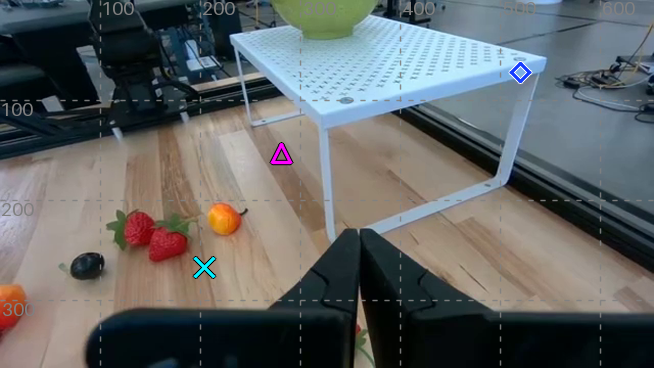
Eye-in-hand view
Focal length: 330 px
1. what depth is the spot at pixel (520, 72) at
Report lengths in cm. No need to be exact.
29 cm
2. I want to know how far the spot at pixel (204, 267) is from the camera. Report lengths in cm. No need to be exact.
30 cm
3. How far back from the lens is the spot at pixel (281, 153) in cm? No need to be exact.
46 cm
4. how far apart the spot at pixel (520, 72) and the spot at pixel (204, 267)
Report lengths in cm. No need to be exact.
33 cm
